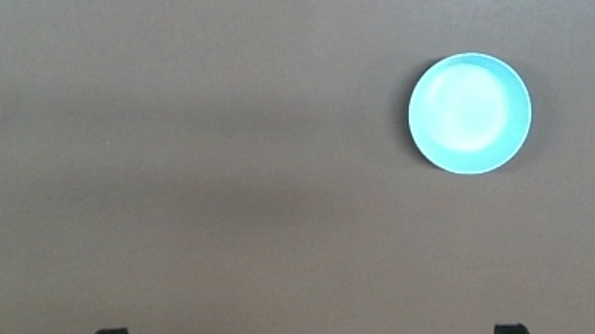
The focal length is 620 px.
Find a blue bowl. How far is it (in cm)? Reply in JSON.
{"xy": [468, 113], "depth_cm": 62.7}
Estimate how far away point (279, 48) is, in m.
0.638
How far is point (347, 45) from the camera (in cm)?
63.5
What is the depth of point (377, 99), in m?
0.641
